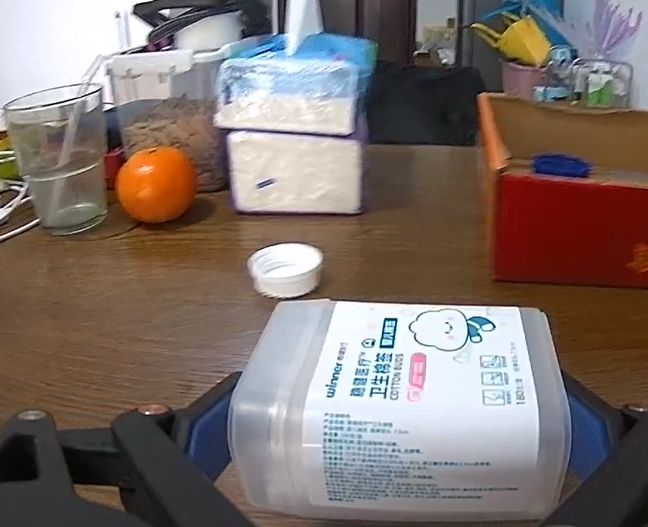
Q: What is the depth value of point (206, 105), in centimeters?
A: 43.5
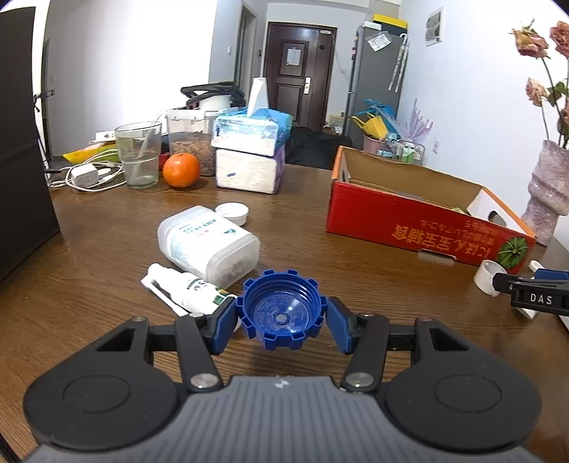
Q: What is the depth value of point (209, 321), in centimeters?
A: 11.1
